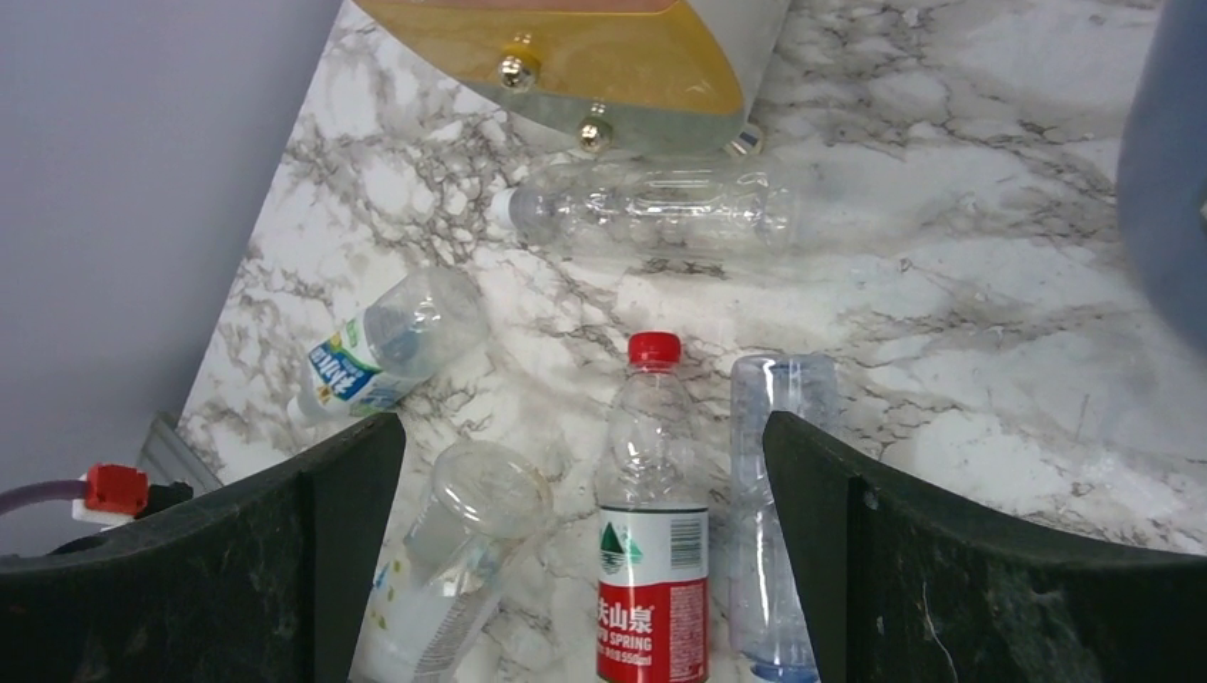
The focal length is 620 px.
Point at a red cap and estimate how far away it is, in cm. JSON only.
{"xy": [655, 347], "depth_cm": 36.2}
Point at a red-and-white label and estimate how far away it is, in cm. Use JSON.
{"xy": [651, 646], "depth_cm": 31.6}
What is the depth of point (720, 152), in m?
0.405
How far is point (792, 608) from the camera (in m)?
0.313
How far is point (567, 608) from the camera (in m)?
0.413
